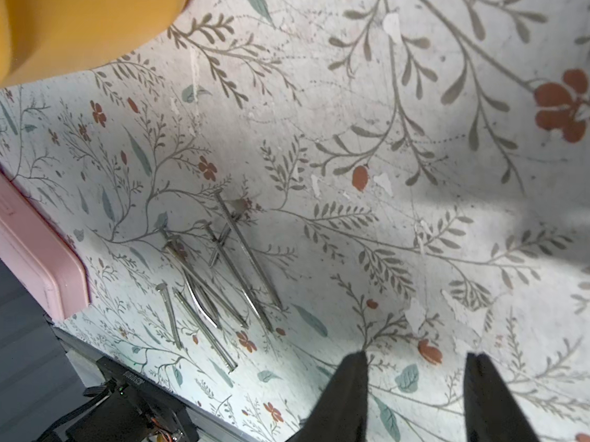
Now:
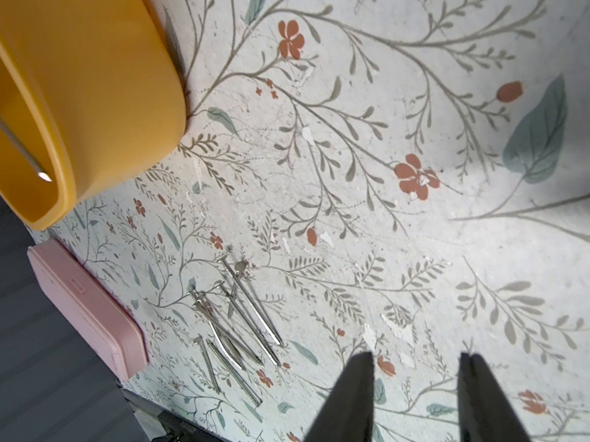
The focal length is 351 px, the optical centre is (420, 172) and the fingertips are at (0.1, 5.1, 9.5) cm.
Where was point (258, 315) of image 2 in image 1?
[253, 269]
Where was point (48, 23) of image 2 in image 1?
out of view
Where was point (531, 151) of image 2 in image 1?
out of view
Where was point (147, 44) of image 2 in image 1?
out of view
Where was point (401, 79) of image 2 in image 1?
out of view
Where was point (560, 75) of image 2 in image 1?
out of view
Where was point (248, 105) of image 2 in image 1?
out of view
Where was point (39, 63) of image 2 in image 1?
out of view
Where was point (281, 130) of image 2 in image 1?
[347, 15]
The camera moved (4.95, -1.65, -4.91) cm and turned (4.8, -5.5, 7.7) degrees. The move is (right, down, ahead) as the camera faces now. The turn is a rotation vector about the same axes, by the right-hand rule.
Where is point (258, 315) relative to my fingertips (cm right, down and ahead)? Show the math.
Match in image 1: (253, 269)
Lens distortion: small
With the camera's turn undone = (253, 269) rotated by (-4.8, 5.5, -7.7) degrees = (304, 316)
Shift in x = 304 - 258 = 46 px
Pixels from centre = 304 - 420 = -116 px
Depth = (focal length × move right - pixels from centre × move ahead) / shift = (351 × 4.95 - (-116) × (-4.91)) / 46 = (1737.45 - 569.56) / 46 = 1167.89 / 46 = 25.4 cm
Right of the camera ≈ -11.7 cm
Down from the camera ≈ 9.7 cm
From the fingertips = (right, down, depth) - fingertips = (-11.7, 9.7, 25.4) - (0.1, 5.1, 9.5) = (-11.8, 4.6, 15.9) cm
Between the fingers? no
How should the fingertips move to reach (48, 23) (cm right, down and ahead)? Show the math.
Match in image 1: out of view, so can't triangulate
Depth by eye ≈ 15.2 cm
Right of the camera ≈ -16.2 cm
Down from the camera ≈ -6.0 cm
From the fingertips = (right, down, depth) - fingertips = (-16.2, -6.0, 15.2) - (0.1, 5.1, 9.5) = (-16.3, -11.1, 5.7) cm
Between the fingers? no
